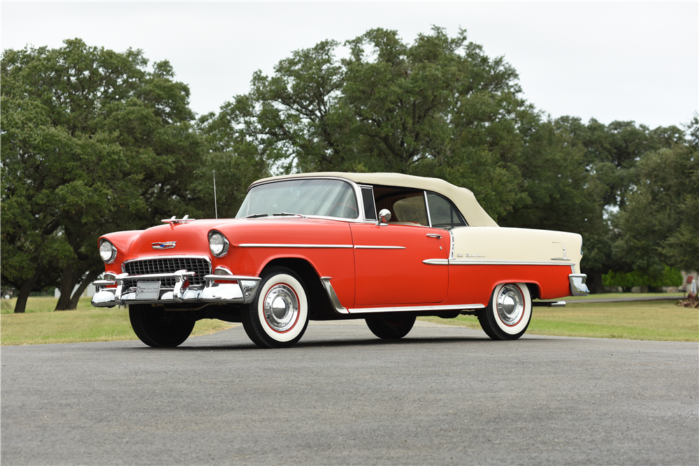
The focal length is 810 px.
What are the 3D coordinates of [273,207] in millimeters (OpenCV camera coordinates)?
(-901, -299, 9641)

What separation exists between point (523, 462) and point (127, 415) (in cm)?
223

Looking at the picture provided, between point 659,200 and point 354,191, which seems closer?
point 354,191

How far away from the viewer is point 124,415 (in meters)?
4.59

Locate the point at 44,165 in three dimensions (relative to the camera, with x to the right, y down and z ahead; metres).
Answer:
(-13.46, -2.99, 35.81)

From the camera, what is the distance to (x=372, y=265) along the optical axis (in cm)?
926

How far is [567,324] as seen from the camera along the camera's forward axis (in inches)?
765

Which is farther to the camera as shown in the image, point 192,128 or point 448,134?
point 192,128

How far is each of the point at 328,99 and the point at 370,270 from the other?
28.7 metres

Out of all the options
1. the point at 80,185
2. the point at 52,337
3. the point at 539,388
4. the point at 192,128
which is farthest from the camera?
the point at 192,128

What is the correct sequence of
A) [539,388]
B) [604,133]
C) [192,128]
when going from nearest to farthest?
1. [539,388]
2. [192,128]
3. [604,133]

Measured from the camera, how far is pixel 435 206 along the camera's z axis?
10.6 m

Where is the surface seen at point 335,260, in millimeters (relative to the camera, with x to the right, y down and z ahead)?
(-149, 299, 8891)

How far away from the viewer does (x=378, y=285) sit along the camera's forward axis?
930cm

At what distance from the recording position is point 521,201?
4497 cm

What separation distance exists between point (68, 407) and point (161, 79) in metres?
37.0

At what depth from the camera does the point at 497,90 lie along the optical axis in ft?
164

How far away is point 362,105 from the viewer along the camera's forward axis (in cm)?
3634

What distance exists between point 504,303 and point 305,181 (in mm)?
3158

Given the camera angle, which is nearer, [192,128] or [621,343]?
[621,343]

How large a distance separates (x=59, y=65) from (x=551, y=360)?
3511 centimetres

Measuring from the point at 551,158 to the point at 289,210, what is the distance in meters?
41.6

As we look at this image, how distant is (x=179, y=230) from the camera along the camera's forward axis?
8.41 meters
